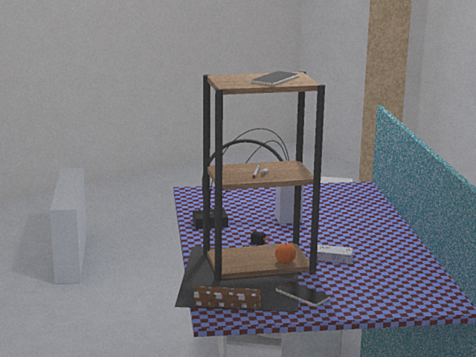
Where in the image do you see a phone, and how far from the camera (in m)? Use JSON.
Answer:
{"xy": [274, 78], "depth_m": 2.404}

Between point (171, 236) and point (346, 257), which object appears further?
point (171, 236)

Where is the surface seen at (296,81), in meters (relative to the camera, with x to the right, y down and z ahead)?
(0.167, -0.278, 2.409)

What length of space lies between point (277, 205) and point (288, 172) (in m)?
0.444

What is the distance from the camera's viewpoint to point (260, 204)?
3.088m

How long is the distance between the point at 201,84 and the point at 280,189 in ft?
10.646

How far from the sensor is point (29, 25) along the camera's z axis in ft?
16.908

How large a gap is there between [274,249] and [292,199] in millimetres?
285

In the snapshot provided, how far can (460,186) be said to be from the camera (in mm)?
2443

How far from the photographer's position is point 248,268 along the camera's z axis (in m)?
2.530

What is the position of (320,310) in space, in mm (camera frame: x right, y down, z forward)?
(229, 364, 2322)

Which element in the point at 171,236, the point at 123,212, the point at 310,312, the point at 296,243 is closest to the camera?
the point at 310,312

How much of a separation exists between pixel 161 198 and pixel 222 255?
285.0 centimetres

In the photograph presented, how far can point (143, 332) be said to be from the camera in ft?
12.463

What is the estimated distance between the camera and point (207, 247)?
8.661 feet

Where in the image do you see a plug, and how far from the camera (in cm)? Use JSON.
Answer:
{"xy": [259, 238], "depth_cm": 273.1}

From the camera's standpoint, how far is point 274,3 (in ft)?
20.321

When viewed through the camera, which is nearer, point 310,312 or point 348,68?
point 310,312

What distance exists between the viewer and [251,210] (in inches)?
119.30
